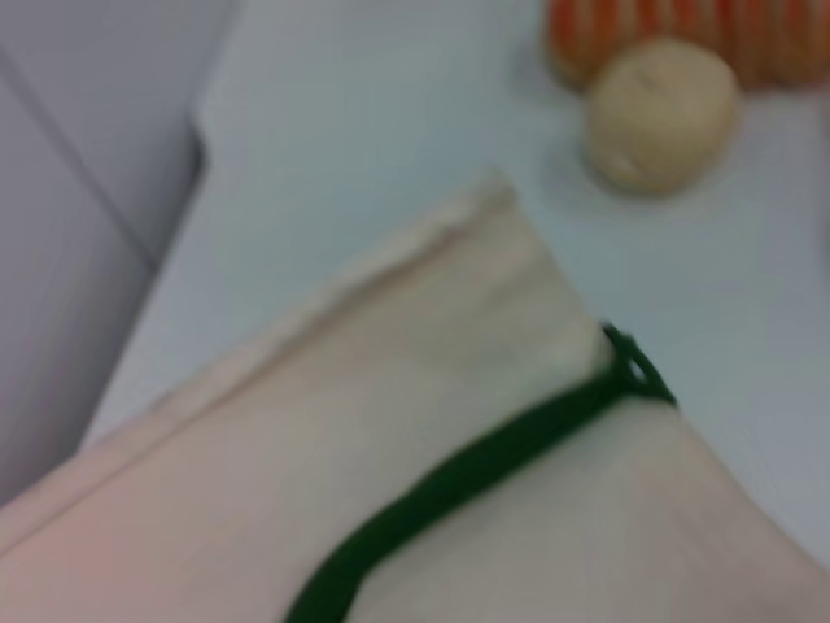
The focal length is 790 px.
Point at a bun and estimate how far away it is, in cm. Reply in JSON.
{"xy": [662, 114], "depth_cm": 30.8}
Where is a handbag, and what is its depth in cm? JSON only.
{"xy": [428, 391], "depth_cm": 29.1}
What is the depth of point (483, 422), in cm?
27.9
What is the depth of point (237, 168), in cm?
41.1
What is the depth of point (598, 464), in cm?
26.1
